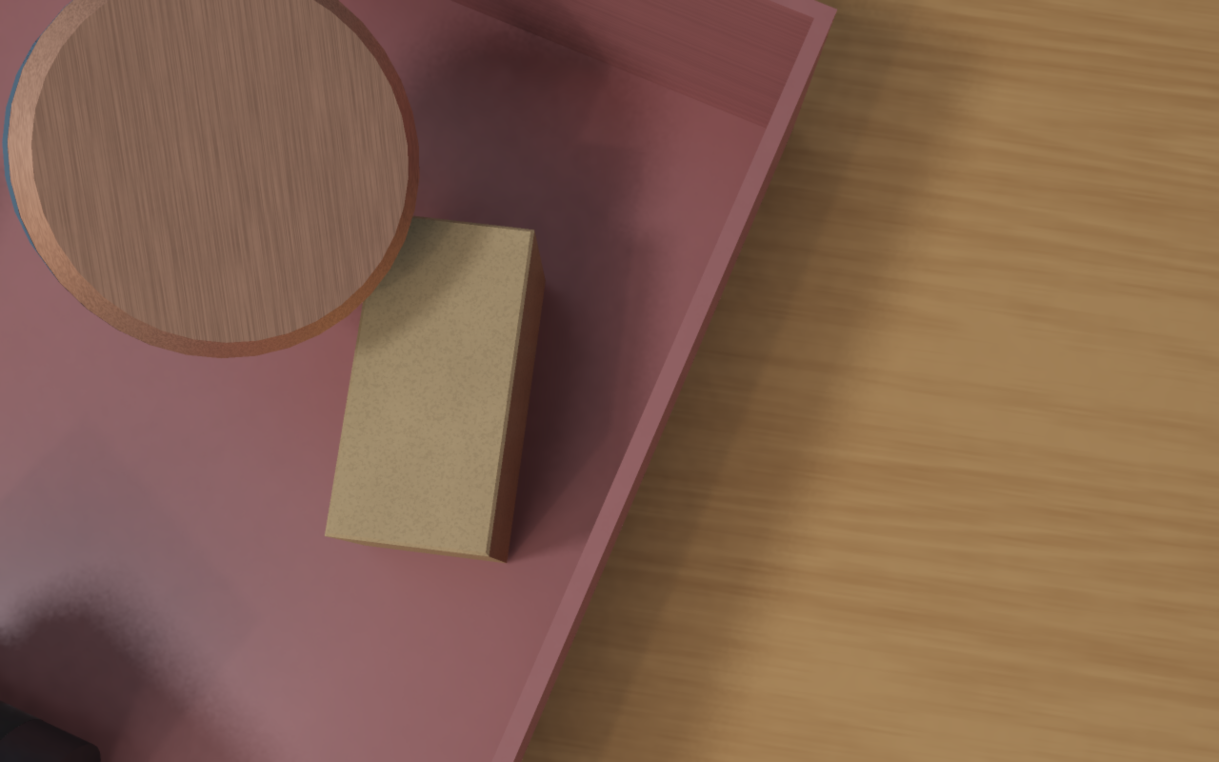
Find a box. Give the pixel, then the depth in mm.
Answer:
(441, 393), 300 mm

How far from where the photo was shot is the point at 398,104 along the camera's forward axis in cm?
27.6

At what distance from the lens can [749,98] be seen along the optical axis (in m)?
0.350

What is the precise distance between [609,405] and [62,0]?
0.205 m

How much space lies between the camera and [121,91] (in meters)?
0.249

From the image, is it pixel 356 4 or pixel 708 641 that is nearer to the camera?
pixel 708 641

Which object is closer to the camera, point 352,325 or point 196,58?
point 196,58

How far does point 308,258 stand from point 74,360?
0.120m

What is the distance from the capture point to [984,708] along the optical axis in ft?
1.108

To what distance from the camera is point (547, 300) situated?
0.356 metres

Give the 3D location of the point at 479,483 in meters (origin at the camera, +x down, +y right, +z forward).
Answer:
(0.024, -0.031, 0.296)

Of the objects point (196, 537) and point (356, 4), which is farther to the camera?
point (356, 4)

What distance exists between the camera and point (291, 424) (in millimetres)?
350

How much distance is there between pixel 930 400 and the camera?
1.158 feet

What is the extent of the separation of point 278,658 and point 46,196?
147mm

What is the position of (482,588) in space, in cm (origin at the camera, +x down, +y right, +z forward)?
(5.7, -3.5, 34.1)

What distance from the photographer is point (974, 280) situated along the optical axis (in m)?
0.359

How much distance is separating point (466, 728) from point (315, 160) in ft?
0.518
